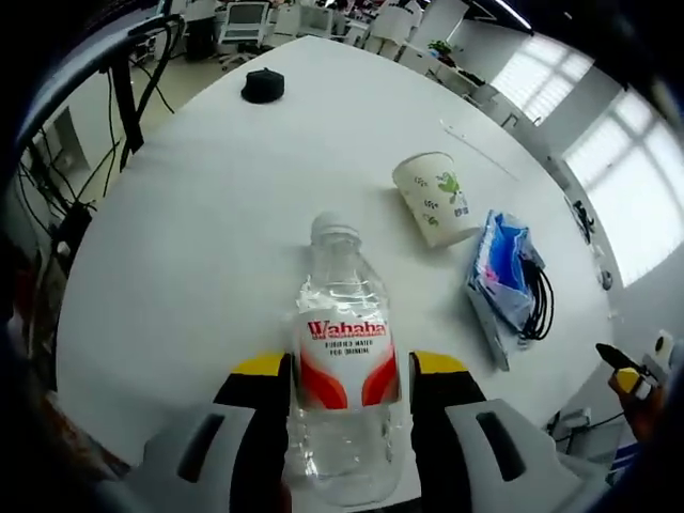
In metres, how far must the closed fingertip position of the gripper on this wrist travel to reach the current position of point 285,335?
0.042

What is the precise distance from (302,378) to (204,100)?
0.353 metres

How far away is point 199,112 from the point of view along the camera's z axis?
202 millimetres

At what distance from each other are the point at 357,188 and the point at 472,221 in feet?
0.381

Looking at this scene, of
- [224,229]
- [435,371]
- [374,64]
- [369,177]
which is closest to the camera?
[435,371]

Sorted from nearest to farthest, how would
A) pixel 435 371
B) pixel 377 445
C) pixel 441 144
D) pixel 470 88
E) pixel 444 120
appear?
1. pixel 435 371
2. pixel 377 445
3. pixel 441 144
4. pixel 444 120
5. pixel 470 88

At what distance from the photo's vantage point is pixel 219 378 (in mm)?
111

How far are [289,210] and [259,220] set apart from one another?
27 millimetres

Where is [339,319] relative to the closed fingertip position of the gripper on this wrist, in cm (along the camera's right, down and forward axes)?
(-0.2, -2.2, -2.6)

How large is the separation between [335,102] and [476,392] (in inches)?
15.15

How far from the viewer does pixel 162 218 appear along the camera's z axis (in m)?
0.138

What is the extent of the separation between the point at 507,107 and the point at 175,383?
406.9 centimetres

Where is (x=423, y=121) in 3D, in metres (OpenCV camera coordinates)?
(0.151, -0.272, 0.384)

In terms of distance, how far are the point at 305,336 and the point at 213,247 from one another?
0.104 meters

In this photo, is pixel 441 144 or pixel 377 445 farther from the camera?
pixel 441 144

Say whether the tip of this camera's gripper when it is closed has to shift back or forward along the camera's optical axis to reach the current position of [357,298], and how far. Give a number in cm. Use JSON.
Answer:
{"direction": "back", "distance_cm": 1.9}

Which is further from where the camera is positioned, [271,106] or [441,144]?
[441,144]

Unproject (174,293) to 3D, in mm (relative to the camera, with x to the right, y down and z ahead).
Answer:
(-122, 27, 122)

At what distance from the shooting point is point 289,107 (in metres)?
0.255

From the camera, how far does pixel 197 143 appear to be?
18.1 centimetres

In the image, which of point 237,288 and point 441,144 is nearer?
point 237,288

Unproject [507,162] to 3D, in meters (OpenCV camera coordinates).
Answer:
(0.467, -0.273, 0.509)

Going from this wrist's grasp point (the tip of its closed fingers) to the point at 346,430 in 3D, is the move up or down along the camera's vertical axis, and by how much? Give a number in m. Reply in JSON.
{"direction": "down", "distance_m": 0.069}

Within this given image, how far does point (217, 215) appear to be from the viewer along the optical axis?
0.158 meters

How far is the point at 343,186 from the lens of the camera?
0.707 feet

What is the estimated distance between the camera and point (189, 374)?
10.3 centimetres

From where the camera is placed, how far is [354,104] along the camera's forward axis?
1.036 feet
